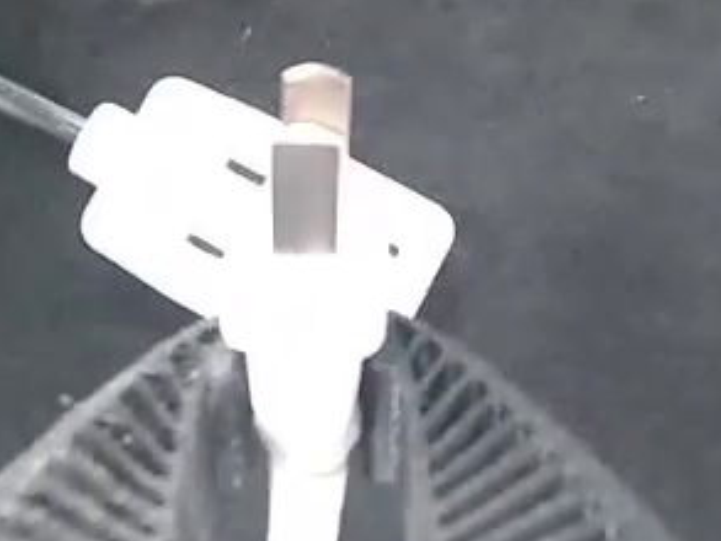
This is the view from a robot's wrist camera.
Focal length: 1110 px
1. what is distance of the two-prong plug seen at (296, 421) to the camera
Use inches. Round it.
5 in.
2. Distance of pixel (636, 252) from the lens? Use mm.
178 mm.
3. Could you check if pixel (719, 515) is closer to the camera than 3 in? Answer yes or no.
No.
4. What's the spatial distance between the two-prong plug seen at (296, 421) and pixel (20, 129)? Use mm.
81 mm.
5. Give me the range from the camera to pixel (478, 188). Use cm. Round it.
18 cm.
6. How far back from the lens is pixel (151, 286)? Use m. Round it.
0.18 m.
